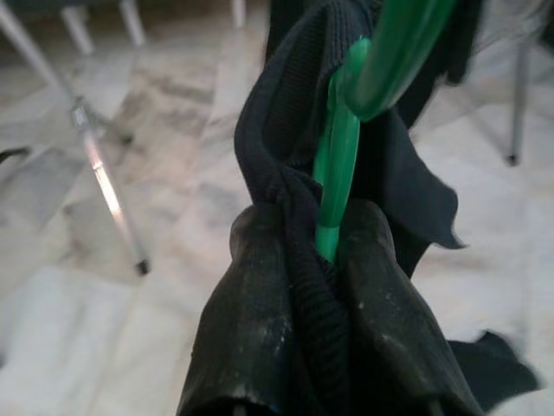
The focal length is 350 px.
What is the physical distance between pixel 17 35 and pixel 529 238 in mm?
1125

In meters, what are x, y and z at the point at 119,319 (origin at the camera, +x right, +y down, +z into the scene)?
(-0.347, 0.243, 0.765)

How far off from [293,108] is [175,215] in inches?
32.43

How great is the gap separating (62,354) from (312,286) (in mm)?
862

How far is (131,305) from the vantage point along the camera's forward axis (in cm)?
77.9

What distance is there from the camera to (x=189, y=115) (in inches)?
42.91

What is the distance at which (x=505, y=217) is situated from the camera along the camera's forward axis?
0.887m

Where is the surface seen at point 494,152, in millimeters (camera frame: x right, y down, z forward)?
(640, -165, 1005)

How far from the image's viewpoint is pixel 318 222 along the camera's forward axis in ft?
0.259

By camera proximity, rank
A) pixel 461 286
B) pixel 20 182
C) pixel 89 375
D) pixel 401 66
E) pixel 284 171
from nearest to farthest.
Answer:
pixel 401 66 → pixel 284 171 → pixel 89 375 → pixel 461 286 → pixel 20 182

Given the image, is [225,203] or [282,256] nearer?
[282,256]

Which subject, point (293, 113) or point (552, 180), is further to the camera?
point (552, 180)

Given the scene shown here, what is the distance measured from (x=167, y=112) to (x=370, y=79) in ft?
3.701

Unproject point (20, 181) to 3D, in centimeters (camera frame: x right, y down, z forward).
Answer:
(-70.0, -7.7, 94.5)

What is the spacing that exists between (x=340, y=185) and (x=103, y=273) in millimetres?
865

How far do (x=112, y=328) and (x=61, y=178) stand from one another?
456mm

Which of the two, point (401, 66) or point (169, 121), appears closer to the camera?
point (401, 66)

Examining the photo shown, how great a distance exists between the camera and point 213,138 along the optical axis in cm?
103.5

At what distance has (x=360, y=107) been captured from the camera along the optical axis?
0.218 ft

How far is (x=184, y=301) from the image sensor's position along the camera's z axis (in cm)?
78.3

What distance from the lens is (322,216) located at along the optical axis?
7.8 cm

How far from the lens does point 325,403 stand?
0.058 metres

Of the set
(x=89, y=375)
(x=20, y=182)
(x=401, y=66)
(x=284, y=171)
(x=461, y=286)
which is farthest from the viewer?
(x=20, y=182)
